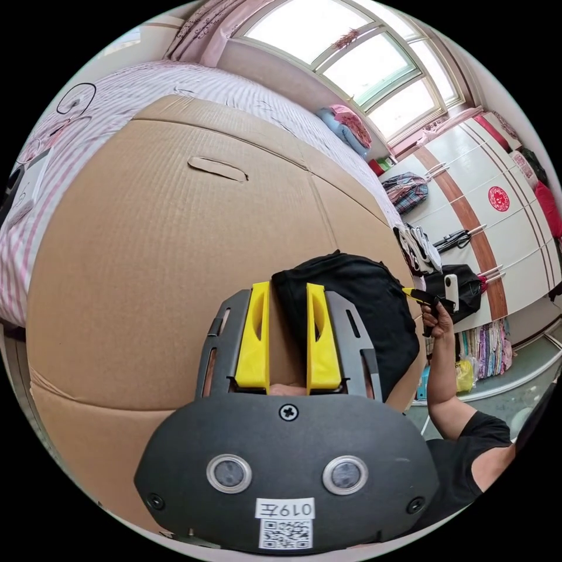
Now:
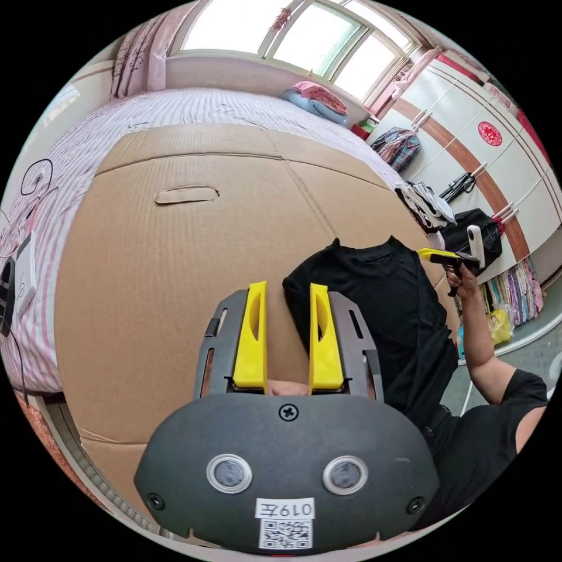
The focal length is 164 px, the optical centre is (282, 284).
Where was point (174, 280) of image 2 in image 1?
[189, 239]
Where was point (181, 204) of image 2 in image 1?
[211, 174]
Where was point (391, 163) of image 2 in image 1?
[396, 204]
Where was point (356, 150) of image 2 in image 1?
[368, 183]
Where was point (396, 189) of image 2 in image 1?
[394, 228]
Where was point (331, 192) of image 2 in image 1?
[340, 212]
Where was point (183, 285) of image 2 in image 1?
[197, 247]
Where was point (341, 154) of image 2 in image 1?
[355, 183]
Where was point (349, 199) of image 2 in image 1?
[354, 224]
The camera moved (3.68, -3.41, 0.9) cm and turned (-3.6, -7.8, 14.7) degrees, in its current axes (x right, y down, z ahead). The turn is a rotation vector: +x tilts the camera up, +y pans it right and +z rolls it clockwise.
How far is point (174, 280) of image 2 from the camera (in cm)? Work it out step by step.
Match in image 1: (189, 239)
Lens distortion: too large to triangulate
Depth ≈ 18.4 cm
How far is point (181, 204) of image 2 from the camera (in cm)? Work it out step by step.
Match in image 1: (211, 174)
Lens distortion: too large to triangulate
Depth ≈ 23.0 cm
